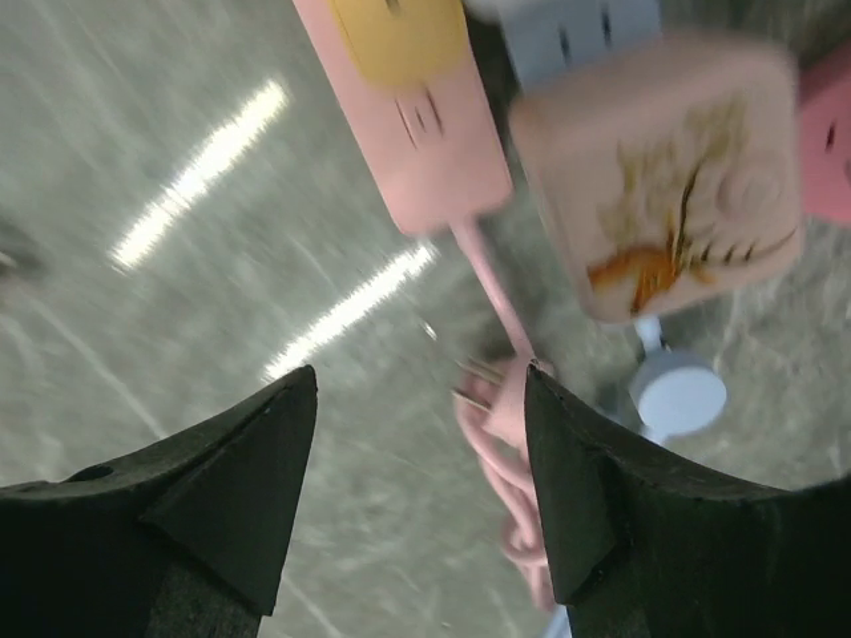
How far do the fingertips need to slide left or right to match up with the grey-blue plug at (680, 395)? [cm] Something like 11 cm right.
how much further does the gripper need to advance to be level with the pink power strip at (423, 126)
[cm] Roughly 7 cm.
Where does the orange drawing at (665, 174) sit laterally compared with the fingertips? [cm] Should be 6 cm right.
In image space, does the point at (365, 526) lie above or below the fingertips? The point at (365, 526) appears below the fingertips in the picture.
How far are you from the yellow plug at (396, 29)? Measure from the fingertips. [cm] The yellow plug at (396, 29) is 9 cm away.
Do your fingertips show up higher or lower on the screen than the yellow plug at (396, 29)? In the photo, the fingertips appear lower than the yellow plug at (396, 29).
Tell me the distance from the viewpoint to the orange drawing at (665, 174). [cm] Depth: 12 cm.
